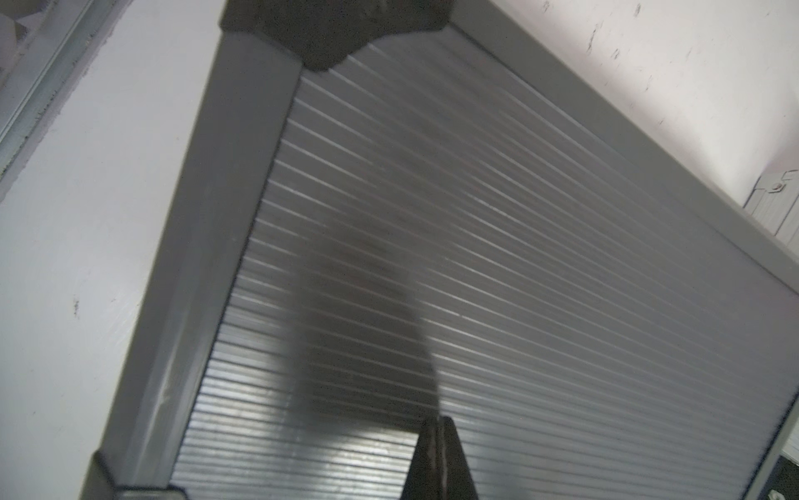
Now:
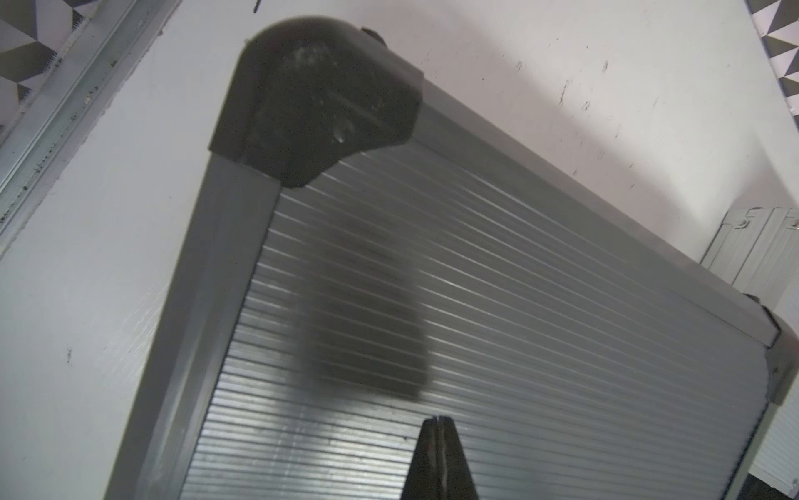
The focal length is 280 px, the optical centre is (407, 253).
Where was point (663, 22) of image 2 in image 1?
out of view
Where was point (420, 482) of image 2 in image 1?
on the gripper
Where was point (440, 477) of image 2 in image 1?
on the gripper
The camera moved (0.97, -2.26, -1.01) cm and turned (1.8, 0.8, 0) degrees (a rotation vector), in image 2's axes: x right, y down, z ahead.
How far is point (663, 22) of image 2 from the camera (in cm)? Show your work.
In image 1: out of view, so can't triangulate
Depth ≈ 24.8 cm
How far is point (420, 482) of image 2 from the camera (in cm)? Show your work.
In image 1: it moves with the camera, so can't triangulate
Depth ≈ 6.3 cm
